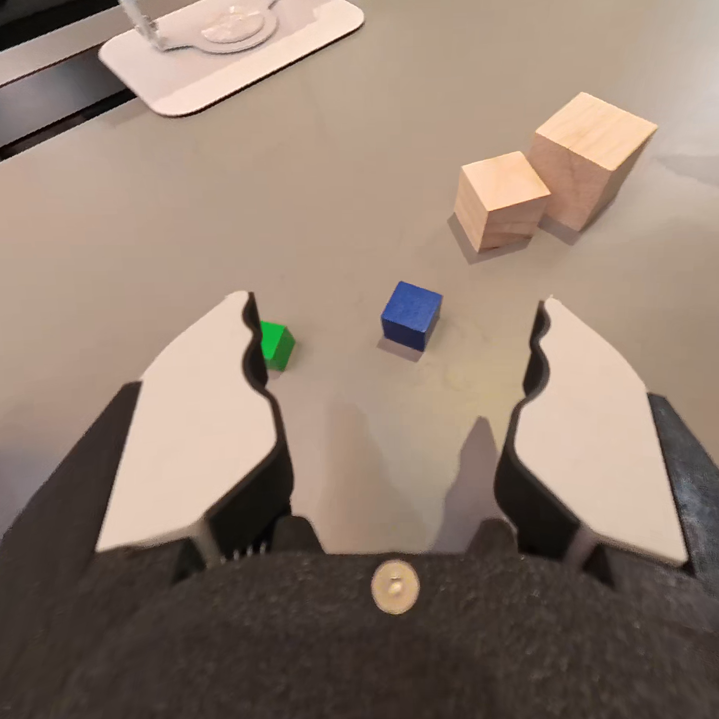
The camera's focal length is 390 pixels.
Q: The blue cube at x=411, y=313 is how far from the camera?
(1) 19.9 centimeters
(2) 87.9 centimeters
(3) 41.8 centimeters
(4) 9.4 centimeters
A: 1
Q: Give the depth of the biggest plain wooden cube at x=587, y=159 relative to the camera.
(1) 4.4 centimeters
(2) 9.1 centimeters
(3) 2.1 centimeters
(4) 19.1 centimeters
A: 4
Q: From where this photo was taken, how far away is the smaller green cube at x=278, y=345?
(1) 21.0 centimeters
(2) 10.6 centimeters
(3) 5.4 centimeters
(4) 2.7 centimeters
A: 1
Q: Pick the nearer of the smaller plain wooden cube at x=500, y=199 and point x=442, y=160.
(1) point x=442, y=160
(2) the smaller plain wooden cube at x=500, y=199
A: 2
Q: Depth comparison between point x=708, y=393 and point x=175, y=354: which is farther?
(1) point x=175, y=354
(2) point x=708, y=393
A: 2
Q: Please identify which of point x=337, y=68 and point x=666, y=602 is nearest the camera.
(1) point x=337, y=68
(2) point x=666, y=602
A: 2
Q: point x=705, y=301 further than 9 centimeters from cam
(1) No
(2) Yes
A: 2
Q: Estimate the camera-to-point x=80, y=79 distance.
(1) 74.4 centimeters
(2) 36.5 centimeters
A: 2
